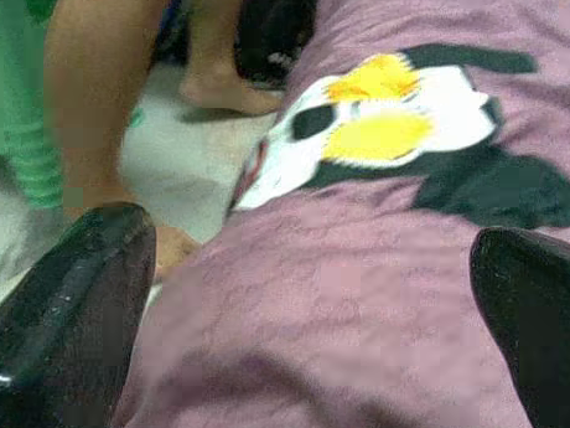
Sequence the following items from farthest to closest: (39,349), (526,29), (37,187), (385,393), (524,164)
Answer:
(37,187), (526,29), (524,164), (385,393), (39,349)

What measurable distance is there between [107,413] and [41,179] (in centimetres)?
79.0

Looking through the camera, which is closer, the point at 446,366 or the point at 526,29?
the point at 446,366

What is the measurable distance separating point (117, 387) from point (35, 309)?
29mm

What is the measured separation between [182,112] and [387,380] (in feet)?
3.098

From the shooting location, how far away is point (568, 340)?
0.234ft

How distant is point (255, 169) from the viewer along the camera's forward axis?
0.366m

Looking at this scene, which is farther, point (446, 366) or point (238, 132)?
point (238, 132)

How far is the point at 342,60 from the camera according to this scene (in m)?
0.391

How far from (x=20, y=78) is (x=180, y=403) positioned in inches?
26.02

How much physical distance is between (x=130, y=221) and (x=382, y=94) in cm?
26.8

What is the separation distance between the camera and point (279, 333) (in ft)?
0.538

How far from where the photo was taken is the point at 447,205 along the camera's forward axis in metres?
0.240

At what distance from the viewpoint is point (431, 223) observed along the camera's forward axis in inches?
8.57

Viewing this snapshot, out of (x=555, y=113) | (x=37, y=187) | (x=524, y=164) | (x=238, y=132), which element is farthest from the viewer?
(x=238, y=132)

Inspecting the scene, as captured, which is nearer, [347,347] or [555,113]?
[347,347]

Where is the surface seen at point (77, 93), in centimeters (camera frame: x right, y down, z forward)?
(-23.4, -13.6, 56.5)

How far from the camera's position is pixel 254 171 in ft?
1.201

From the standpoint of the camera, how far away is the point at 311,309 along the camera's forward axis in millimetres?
171

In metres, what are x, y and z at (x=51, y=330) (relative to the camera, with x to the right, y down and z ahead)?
(-0.028, 0.014, 0.061)

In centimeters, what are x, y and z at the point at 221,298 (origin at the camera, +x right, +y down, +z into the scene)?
(-2.4, 3.2, 19.3)

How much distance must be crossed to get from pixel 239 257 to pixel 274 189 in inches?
3.03

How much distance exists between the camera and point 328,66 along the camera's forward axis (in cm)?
39.6
